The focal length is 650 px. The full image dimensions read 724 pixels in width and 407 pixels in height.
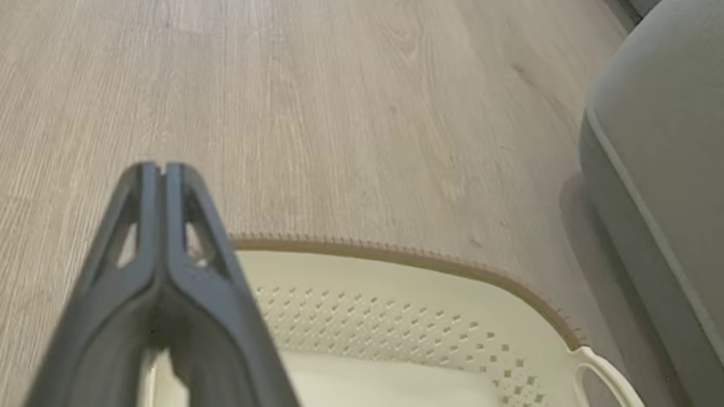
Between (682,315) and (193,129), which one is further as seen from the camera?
(193,129)

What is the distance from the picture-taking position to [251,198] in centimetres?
67.8

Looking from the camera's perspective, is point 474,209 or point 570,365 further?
point 474,209

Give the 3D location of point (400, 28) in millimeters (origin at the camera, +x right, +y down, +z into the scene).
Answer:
(56, -253, 963)

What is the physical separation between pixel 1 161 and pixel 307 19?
483 mm

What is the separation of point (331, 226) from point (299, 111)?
168 millimetres

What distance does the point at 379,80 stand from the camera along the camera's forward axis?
87.0 centimetres

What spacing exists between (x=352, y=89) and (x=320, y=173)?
161 mm

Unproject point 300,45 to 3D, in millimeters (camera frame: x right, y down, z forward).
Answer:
(-78, -211, 869)

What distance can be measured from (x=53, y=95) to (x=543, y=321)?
0.53 metres

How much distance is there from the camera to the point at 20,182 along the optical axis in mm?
588

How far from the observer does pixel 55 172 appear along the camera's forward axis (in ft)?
2.00

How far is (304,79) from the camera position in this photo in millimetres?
827

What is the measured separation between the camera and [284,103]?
78.6 cm

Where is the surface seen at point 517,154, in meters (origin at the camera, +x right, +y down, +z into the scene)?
(0.181, -0.062, 0.860)

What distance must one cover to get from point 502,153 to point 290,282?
1.466 ft

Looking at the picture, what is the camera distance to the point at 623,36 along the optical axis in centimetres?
112.7

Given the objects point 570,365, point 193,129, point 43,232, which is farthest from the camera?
point 193,129

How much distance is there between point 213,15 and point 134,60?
15.3 cm

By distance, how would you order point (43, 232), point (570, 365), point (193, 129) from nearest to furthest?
1. point (570, 365)
2. point (43, 232)
3. point (193, 129)

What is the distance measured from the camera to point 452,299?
0.52 m

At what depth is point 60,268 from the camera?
1.813 ft
